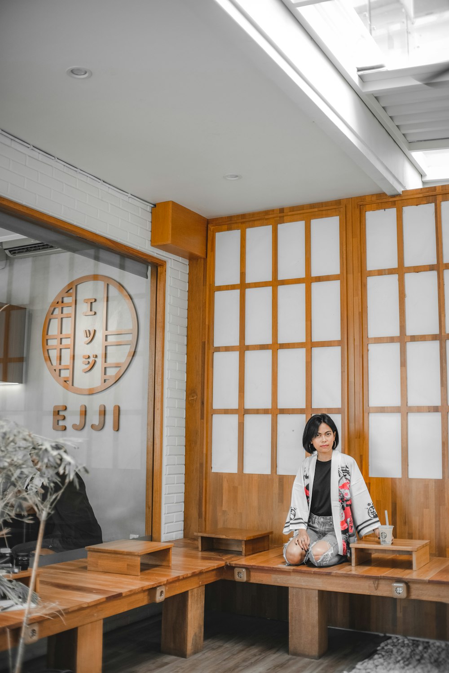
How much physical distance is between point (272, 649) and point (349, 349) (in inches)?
77.0

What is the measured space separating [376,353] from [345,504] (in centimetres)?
106

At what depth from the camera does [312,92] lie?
311cm

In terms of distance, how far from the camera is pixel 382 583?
3488 millimetres

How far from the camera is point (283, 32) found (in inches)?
111

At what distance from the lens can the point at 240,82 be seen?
3.08 m

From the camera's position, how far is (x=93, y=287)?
4.26m

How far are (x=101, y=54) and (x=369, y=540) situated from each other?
3217mm

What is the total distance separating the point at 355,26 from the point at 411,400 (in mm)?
2288

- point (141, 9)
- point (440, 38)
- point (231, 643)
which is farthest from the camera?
point (231, 643)

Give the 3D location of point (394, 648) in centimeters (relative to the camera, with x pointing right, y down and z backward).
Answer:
(98, 180, -372)

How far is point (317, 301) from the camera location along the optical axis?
4.65 m

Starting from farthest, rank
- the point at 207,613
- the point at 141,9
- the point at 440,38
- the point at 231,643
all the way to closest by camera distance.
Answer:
the point at 207,613, the point at 231,643, the point at 440,38, the point at 141,9

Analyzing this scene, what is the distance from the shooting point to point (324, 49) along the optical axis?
314cm

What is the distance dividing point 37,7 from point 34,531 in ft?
8.57

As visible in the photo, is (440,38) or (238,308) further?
(238,308)

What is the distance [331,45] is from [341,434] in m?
2.45

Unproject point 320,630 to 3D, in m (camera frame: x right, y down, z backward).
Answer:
(0.54, 1.66, -3.64)

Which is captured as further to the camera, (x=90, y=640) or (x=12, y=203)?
(x=12, y=203)

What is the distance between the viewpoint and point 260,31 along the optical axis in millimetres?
2664

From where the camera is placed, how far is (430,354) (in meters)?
4.24

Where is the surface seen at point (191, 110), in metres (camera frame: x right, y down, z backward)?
(-0.17, -1.17, -3.37)

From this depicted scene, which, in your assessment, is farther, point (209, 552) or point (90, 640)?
point (209, 552)
